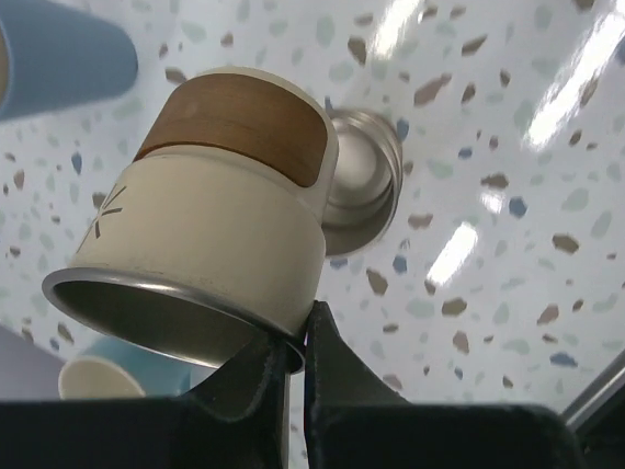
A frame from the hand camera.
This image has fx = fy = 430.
Operator: Say how far point (144, 186) is from point (333, 289). Use centimetres.
Robot: approx. 27.6 cm
Operator: In terms of distance from the camera, does point (549, 169) exceed point (333, 289)? True or false?
Robot: false
Operator: Does the gap between the lens and point (57, 330) exceed 70 cm? True or false?
Robot: false
